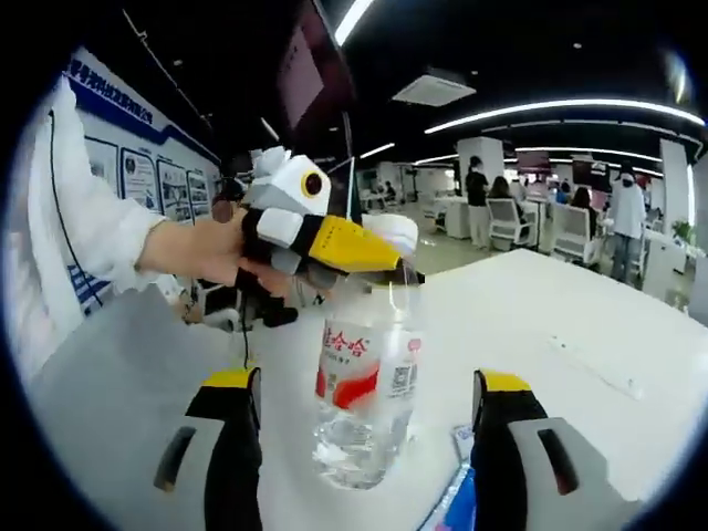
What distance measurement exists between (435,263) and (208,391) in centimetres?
316.8

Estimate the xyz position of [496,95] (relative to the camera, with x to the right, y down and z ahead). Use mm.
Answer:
(2330, -3079, 2770)

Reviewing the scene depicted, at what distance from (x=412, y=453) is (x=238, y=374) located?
26.6 cm

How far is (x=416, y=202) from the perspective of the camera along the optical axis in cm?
549.5

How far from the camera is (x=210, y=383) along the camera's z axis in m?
0.079

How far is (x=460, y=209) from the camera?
3913 mm

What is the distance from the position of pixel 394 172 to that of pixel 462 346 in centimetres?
560.3

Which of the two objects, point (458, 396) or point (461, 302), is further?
point (461, 302)

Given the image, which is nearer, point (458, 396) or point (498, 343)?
point (458, 396)

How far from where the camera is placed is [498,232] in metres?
2.631

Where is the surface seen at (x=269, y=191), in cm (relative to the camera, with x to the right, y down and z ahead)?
(-8.2, -6.6, 18.0)

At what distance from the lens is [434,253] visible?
3475 millimetres

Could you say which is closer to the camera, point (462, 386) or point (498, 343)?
point (462, 386)

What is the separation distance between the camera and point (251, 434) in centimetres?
6.2

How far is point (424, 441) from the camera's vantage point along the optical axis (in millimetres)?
242

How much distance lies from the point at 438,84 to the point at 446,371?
10.819 ft

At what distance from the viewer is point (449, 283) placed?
71.6cm
